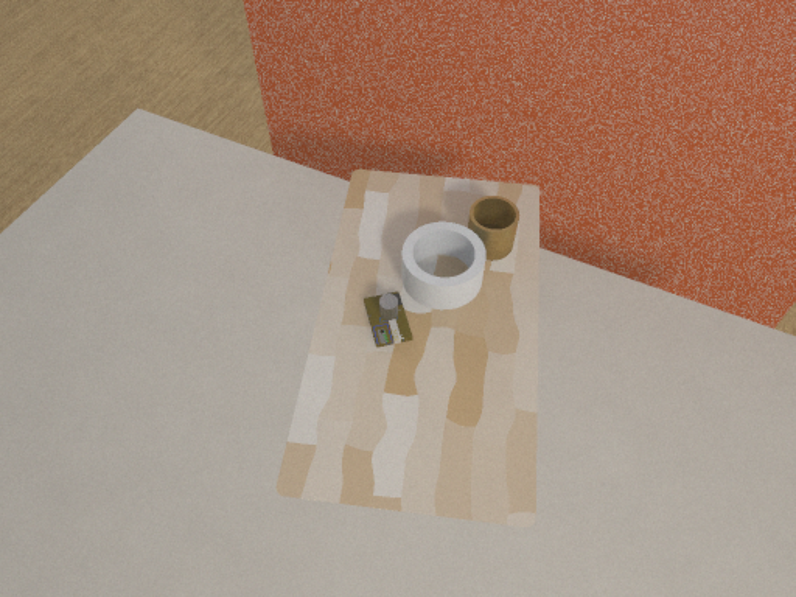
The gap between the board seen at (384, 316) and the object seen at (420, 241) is 1.1 cm.
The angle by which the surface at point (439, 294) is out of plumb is 0 degrees.
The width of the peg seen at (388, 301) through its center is 2.2 cm.
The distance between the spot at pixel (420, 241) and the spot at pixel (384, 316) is 10.9 cm.
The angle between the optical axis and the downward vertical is 36 degrees.
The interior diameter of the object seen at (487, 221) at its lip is 5.4 cm.
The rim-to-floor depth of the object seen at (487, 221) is 4.8 cm.
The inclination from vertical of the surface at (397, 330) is 89 degrees.
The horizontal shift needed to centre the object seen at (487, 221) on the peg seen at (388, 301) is 17.8 cm.
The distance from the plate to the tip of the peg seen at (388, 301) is 2.3 cm.
